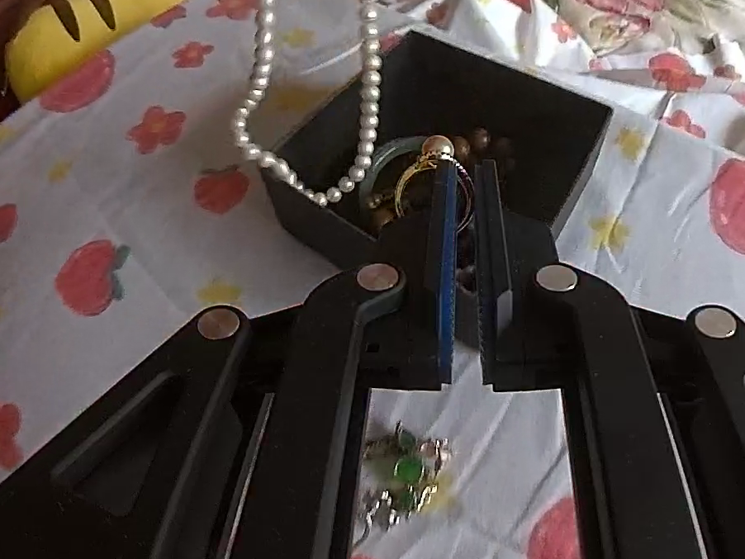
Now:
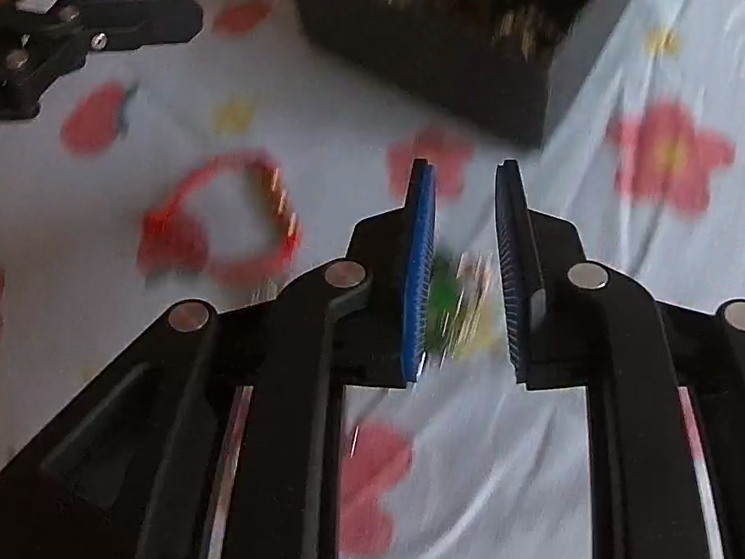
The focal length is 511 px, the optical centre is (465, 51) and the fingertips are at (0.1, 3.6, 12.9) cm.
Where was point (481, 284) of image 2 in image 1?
[438, 460]
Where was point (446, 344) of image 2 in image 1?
[412, 504]
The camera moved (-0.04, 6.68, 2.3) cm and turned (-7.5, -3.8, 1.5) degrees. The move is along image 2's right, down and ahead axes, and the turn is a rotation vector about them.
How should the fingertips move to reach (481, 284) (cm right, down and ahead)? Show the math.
In image 1: (438, 460)
Lens distortion: too large to triangulate
Depth ≈ 15.6 cm
Right of the camera ≈ 0.5 cm
Down from the camera ≈ 7.7 cm
Offset = (right, down, depth) − fingertips = (0.5, 7.7, 15.6) − (0.1, 3.6, 12.9) = (0.4, 4.1, 2.7) cm
Between the fingers? no
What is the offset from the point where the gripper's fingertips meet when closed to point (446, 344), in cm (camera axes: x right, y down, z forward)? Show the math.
In image 1: (412, 504)
Lens distortion: too large to triangulate
Depth ≈ 14.3 cm
Right of the camera ≈ -0.6 cm
Down from the camera ≈ 9.3 cm
Offset = (right, down, depth) − fingertips = (-0.6, 9.3, 14.3) − (0.1, 3.6, 12.9) = (-0.7, 5.7, 1.4) cm
Between the fingers? no
